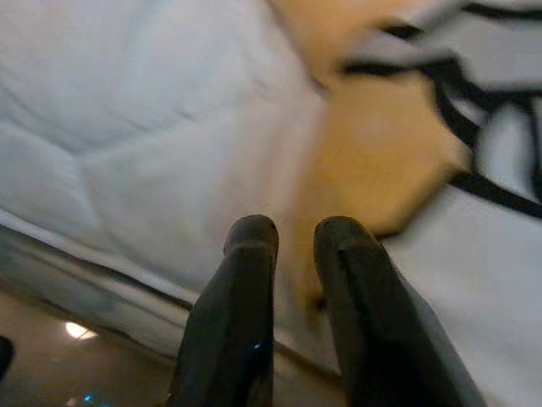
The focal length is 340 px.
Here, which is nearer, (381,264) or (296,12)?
(381,264)

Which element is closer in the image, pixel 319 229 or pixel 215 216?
pixel 319 229

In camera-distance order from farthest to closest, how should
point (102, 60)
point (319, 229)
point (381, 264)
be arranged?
point (102, 60) > point (319, 229) > point (381, 264)

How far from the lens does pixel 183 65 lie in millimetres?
144

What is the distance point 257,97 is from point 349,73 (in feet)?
0.129

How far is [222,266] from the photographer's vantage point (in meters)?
0.074

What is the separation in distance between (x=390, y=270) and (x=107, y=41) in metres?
0.143

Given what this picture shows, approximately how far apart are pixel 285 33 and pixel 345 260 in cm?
11.7

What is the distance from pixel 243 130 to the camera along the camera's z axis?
14.3cm

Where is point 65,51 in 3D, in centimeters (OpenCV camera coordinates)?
(-8.5, -6.3, 14.2)

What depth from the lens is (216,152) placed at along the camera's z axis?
5.66 inches

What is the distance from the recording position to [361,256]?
0.242 feet

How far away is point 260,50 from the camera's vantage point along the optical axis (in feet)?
0.486

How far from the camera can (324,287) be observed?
8.0 centimetres

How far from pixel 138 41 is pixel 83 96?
0.032 m

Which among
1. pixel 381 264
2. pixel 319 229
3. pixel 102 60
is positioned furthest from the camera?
pixel 102 60

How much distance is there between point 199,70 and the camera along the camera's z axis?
0.473 ft

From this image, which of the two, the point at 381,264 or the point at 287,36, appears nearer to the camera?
the point at 381,264

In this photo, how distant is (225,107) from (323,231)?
76 millimetres

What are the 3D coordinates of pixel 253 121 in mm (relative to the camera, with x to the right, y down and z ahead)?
(-7, -33, 143)

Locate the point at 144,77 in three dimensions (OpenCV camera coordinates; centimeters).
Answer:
(-5.2, -5.2, 14.2)

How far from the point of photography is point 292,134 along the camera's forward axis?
142 millimetres

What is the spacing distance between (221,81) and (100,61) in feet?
0.166
